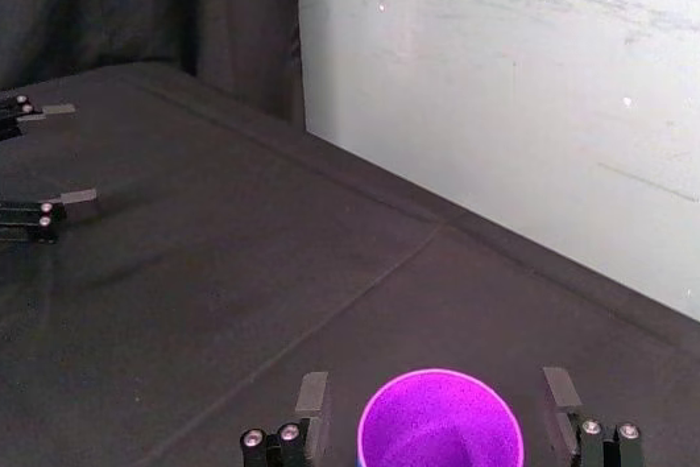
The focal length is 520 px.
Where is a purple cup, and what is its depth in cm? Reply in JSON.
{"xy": [439, 432], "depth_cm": 25.4}
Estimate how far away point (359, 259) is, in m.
0.423
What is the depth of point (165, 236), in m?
0.439
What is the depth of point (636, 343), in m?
0.361
